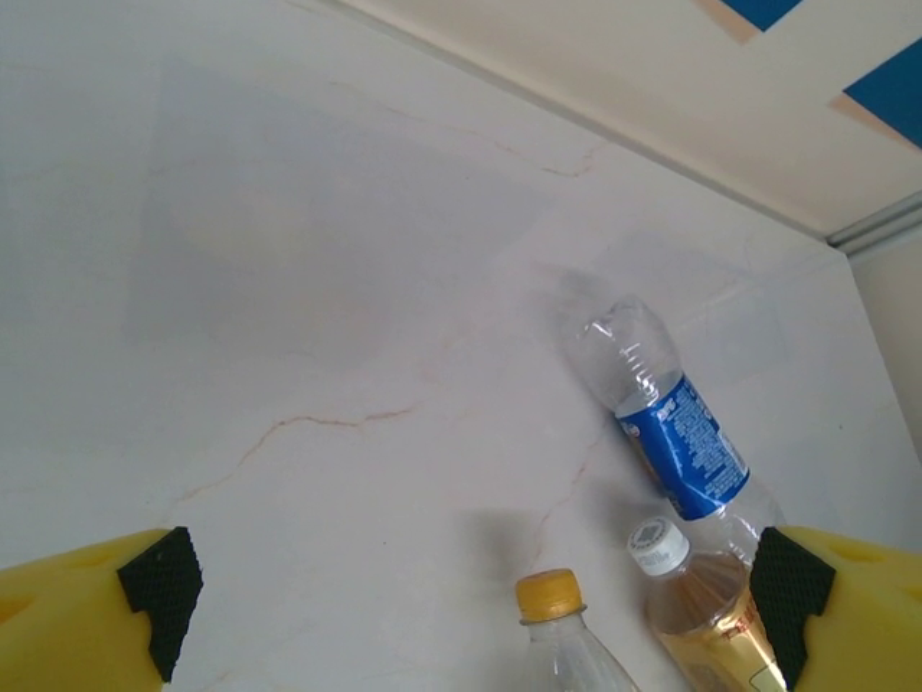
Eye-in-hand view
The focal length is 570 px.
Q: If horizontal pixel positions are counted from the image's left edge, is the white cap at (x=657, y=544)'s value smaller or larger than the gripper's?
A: Larger.
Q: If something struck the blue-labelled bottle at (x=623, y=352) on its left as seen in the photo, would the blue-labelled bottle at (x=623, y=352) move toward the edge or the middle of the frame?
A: The edge.
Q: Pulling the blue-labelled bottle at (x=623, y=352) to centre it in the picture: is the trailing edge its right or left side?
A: Right.
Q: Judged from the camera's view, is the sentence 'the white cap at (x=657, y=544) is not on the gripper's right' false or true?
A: False.
